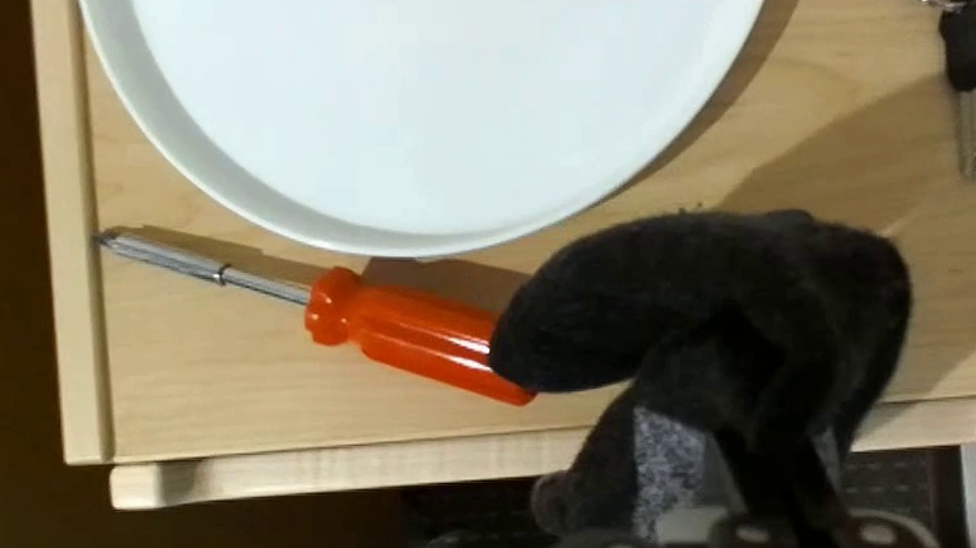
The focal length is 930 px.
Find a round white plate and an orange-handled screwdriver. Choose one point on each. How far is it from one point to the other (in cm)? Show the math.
Round white plate: pixel (423, 69), depth ≈ 34.1 cm
Orange-handled screwdriver: pixel (348, 311), depth ≈ 32.1 cm
Offset in the image plane ≈ 9.2 cm
Depth offset = 34.1 - 32.1 = 2.0 cm
Distance = sqrt(offset in the image plane^2 + depth offset^2) = sqrt(9.2^2 + 2.0^2) = 9.4 cm
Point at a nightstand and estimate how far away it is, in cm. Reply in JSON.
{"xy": [218, 398], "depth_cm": 35.6}
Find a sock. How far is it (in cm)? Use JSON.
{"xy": [705, 305], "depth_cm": 15.2}
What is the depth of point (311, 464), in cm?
37.8
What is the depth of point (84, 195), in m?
0.364
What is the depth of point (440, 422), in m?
0.347
